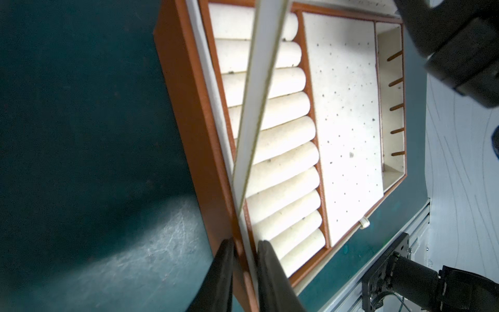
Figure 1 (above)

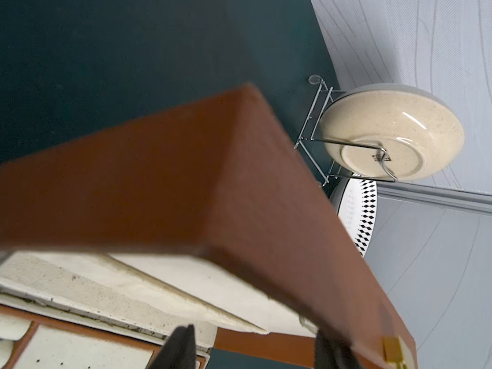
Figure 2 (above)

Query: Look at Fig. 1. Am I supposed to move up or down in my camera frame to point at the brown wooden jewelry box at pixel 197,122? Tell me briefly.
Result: Should be up.
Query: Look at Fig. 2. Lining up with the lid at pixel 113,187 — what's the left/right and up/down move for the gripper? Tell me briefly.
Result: Move the gripper 0.025 meters to the left and 0.063 meters up.
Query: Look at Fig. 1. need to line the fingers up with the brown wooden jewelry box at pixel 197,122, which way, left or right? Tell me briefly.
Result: I'd say left.
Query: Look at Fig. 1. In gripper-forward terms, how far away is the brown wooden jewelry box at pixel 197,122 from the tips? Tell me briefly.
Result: 0.016 meters more.
